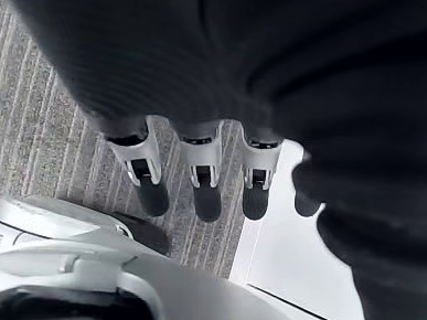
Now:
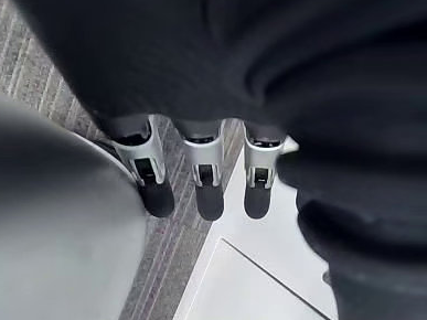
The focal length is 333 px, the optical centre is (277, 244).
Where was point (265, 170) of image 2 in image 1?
on the gripper
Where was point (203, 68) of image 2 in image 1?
on the gripper
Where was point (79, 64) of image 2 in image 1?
on the gripper
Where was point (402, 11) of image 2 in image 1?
on the gripper
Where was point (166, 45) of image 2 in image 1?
on the gripper
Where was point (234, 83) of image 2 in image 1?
on the gripper
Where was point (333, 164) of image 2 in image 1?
on the gripper
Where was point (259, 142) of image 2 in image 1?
on the gripper
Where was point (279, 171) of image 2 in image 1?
on the gripper
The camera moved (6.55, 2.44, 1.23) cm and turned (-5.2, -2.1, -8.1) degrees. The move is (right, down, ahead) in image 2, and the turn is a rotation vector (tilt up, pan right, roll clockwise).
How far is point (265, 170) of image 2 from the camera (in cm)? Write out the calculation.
Same point in image 1: it moves with the camera, so can't triangulate
Estimated depth ≈ 16.2 cm
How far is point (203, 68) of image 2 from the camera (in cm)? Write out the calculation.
Same point in image 1: it moves with the camera, so can't triangulate
Estimated depth ≈ 6.4 cm
